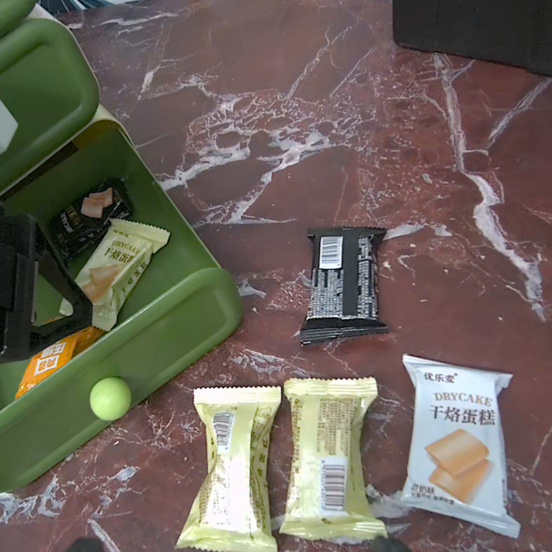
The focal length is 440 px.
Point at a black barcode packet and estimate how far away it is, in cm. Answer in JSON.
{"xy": [342, 316], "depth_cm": 27.7}
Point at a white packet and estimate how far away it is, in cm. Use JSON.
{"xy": [455, 479], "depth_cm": 21.8}
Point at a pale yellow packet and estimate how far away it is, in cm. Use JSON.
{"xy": [229, 517], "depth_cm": 23.2}
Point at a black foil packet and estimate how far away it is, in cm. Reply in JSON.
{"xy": [77, 229], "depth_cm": 36.6}
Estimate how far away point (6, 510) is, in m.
0.29
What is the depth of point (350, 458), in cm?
23.1
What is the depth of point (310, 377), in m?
0.28
